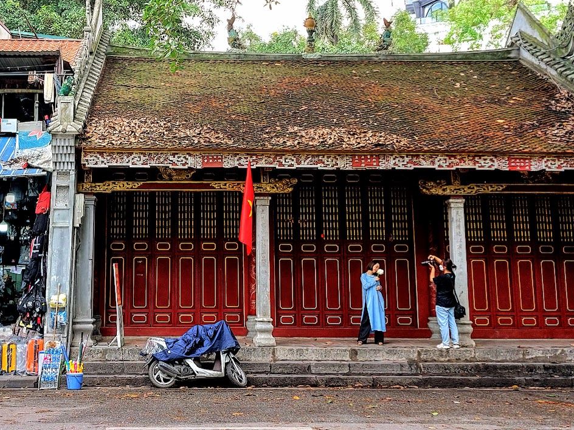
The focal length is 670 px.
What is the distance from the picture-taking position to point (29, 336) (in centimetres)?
1145

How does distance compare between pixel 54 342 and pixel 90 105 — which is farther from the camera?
pixel 90 105

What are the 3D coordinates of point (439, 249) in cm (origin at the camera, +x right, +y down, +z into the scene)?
(299, 68, 1372)

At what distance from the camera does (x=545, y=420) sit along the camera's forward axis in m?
8.40

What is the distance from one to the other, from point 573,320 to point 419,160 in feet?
16.6

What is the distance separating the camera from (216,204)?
13.5 metres

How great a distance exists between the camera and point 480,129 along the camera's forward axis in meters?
12.8

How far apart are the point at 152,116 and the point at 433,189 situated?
5430 mm

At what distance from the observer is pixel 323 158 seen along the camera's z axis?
11696 mm

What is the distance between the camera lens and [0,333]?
12.0 metres

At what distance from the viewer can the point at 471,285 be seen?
45.9 ft

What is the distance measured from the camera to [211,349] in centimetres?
1021

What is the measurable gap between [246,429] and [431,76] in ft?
35.9

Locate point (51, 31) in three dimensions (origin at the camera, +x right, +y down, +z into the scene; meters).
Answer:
(-9.16, -7.14, 24.88)

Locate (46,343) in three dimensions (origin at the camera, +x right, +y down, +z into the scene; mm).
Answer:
(-3971, 2128, 10745)

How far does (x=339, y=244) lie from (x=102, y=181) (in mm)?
4945

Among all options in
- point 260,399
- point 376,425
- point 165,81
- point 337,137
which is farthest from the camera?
point 165,81

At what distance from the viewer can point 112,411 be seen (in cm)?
831

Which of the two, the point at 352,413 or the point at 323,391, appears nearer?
the point at 352,413

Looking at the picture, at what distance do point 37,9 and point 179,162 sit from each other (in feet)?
62.5

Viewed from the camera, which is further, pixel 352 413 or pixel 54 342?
pixel 54 342

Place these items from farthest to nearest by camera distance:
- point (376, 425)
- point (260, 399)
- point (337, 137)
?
point (337, 137) → point (260, 399) → point (376, 425)

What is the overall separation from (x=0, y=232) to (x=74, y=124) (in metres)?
3.30
